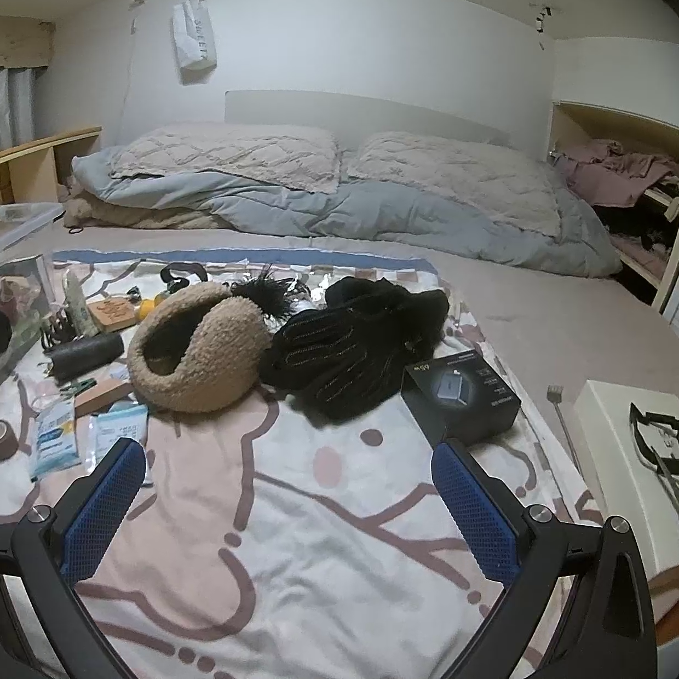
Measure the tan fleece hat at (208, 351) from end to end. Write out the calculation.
Real size: about 13.9 cm
Edge pixels: (139, 325), (257, 370)
Size in pixels = sqrt((257 - 139)^2 + (370 - 325)^2) = 126 px
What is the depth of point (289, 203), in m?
0.82
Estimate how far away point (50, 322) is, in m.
0.40
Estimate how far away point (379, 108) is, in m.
1.03
